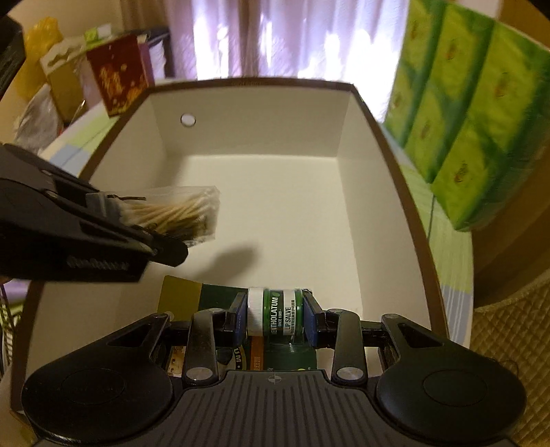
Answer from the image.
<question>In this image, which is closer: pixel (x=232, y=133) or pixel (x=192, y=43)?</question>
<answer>Pixel (x=232, y=133).</answer>
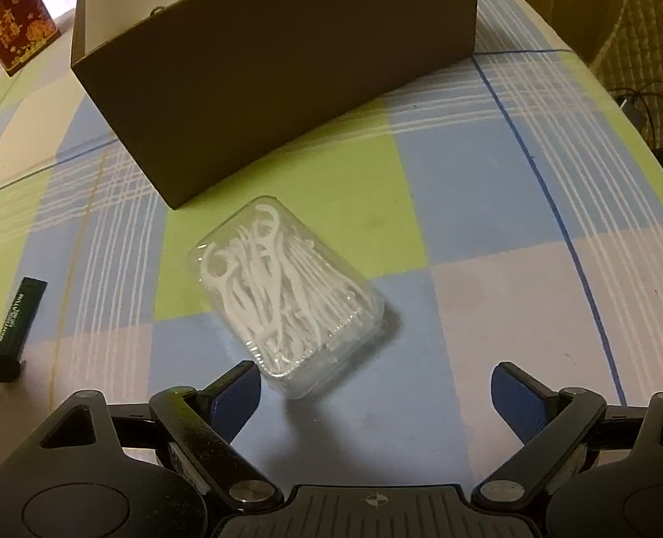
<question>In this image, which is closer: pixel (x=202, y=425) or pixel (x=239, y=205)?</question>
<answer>Pixel (x=202, y=425).</answer>
